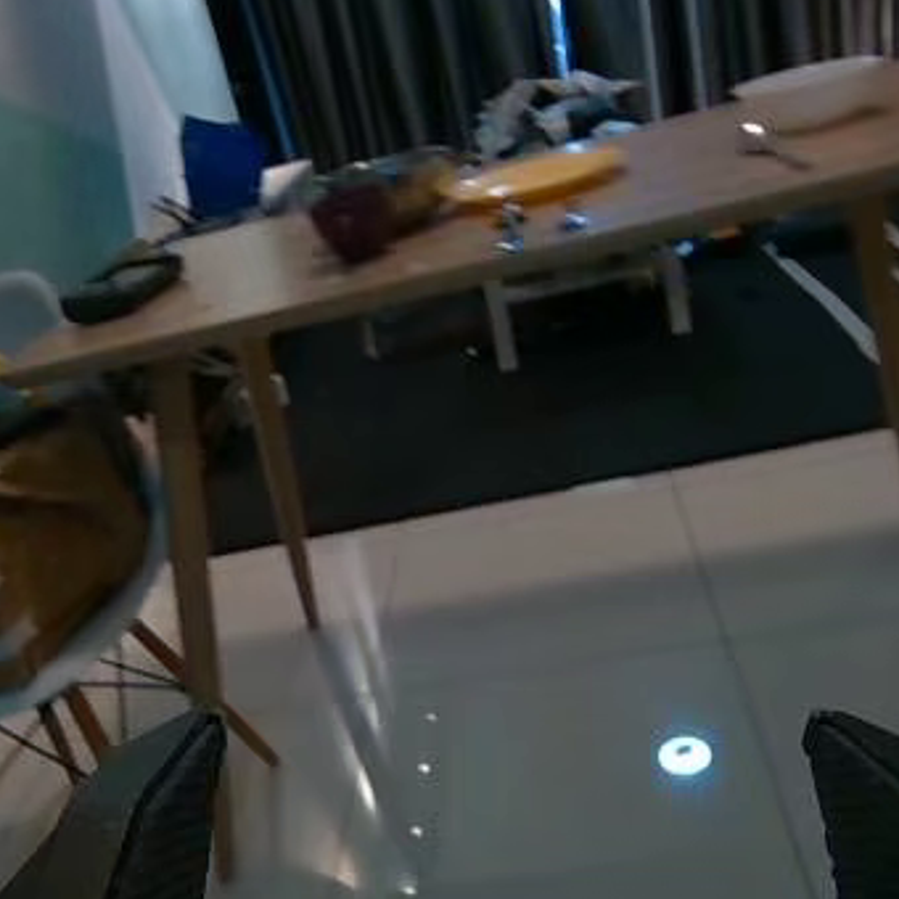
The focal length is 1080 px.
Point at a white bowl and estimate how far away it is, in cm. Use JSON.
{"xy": [810, 96], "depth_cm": 111.0}
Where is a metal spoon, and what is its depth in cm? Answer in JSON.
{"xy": [757, 141], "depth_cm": 108.5}
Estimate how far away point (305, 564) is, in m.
1.735
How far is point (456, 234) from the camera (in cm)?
106.2
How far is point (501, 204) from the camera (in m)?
1.119
